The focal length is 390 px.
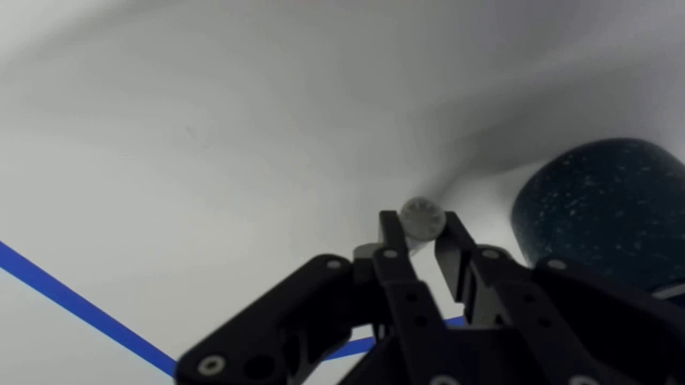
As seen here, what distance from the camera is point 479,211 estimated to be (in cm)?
24.5

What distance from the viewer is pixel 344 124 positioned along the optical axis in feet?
0.66

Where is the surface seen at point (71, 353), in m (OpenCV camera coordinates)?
(-0.249, 0.145, 0.359)

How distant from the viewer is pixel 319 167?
0.22 metres

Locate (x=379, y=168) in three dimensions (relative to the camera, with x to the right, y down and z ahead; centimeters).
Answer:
(1.9, -1.5, 22.1)

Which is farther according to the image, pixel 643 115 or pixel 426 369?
pixel 643 115

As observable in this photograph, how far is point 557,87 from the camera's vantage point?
19.1 centimetres

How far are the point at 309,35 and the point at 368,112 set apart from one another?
4.7cm

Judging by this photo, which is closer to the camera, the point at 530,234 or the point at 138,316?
the point at 530,234

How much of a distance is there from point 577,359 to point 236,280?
0.812 feet

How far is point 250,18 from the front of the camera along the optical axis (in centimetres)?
16.8

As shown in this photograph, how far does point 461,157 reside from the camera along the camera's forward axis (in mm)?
217

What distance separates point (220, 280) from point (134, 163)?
10.9 cm

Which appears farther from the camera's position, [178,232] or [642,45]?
[178,232]

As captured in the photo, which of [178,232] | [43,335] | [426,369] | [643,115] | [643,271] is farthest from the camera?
[43,335]

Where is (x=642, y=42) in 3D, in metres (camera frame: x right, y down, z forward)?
(0.135, -0.069, 0.178)

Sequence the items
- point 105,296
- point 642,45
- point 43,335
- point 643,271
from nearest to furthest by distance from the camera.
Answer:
point 643,271 < point 642,45 < point 105,296 < point 43,335

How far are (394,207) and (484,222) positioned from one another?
0.06m

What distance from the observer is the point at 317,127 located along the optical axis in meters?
0.20

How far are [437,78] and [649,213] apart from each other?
0.11m

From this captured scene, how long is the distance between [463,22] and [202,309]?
0.27m

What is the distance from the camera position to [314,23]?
16.9cm

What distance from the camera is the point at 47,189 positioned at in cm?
22.7
